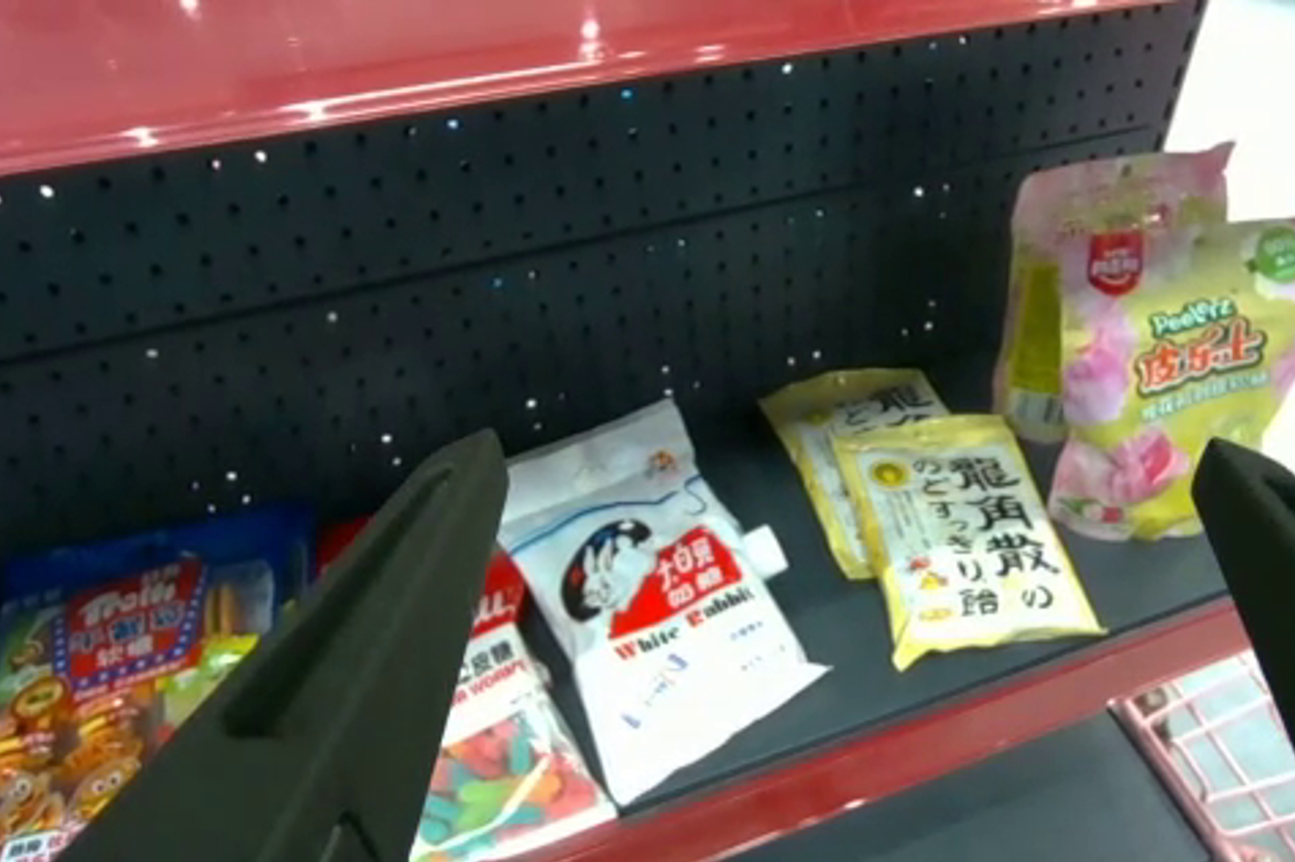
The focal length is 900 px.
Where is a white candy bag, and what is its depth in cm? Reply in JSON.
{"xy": [617, 530], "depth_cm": 54.0}
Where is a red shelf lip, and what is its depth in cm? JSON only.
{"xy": [672, 841], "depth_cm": 48.4}
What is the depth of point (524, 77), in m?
0.192
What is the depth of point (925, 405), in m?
0.670
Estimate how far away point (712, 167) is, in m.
0.561
